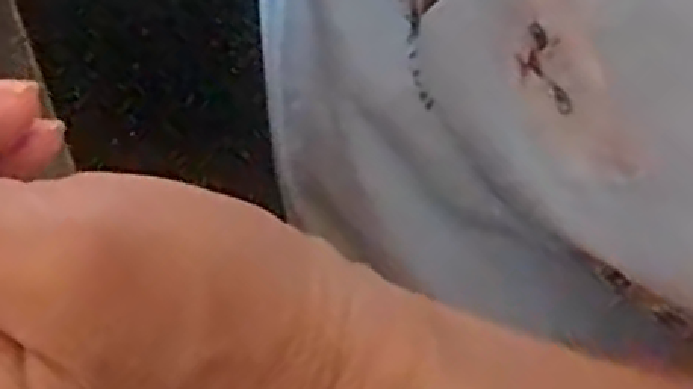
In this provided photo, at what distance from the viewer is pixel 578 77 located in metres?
0.225

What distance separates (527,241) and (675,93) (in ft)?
0.252

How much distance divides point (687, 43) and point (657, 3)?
0.010 m

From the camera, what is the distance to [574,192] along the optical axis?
245mm

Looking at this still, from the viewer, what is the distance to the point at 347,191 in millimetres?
322

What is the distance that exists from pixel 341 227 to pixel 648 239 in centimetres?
12.4

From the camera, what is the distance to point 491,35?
0.250 meters

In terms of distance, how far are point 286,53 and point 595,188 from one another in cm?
16.1

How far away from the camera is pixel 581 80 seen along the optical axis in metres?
0.224

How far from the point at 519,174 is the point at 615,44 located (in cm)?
6.0

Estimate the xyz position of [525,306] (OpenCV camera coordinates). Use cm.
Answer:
(4.8, 3.0, 26.8)

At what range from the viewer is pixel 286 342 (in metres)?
0.170

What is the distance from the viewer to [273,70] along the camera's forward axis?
14.95 inches

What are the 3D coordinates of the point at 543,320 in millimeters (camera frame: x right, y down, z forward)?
(52, 33, 263)

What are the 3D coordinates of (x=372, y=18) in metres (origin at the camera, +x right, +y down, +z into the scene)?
(0.008, -0.057, 0.314)

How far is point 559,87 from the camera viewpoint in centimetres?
23.5

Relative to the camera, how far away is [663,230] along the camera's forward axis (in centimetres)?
22.0

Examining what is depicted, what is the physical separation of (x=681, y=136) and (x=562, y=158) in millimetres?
44
